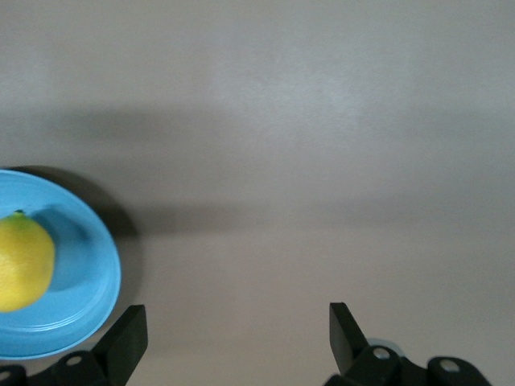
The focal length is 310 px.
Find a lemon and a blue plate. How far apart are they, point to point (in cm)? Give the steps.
Lemon: pixel (23, 262), depth ≈ 26.3 cm
Blue plate: pixel (88, 297), depth ≈ 32.2 cm
Difference in the image plane ≈ 5.4 cm
Depth difference = 32.2 - 26.3 = 5.9 cm
Straight-line distance = √(difference in the image plane² + depth difference²) = √(5.4² + 5.9²) = 8.0 cm
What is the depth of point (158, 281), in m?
0.341
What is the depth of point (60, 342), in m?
0.321
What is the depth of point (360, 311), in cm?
38.5
